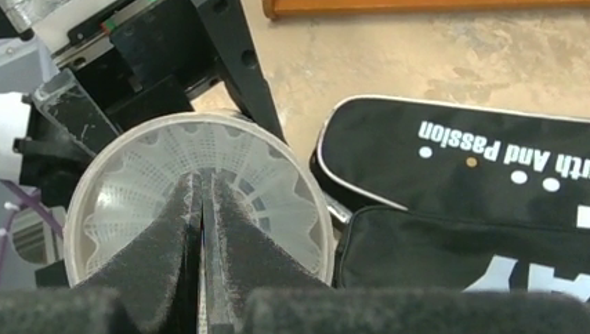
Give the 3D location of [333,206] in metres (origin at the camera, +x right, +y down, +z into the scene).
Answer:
(0.031, 0.033, 0.536)

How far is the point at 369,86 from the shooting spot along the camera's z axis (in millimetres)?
620

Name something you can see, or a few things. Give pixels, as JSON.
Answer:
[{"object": "shuttlecock", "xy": [144, 181]}]

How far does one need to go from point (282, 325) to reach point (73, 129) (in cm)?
25.6

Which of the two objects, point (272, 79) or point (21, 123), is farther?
point (272, 79)

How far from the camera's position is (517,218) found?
1.690 ft

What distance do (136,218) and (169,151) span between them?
1.9 cm

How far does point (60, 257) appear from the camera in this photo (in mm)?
574

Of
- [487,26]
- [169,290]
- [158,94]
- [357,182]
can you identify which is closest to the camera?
[169,290]

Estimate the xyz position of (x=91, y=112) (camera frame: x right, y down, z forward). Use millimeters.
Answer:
(-94, -25, 267)

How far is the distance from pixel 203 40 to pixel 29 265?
40.5 centimetres

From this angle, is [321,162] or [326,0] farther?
[326,0]

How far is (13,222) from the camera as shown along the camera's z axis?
23.86 inches

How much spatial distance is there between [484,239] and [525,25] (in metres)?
0.243

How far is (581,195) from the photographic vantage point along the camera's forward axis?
517 mm

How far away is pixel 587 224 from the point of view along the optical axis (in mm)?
506

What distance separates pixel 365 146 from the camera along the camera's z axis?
22.11 inches

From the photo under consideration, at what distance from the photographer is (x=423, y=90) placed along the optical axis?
606 millimetres
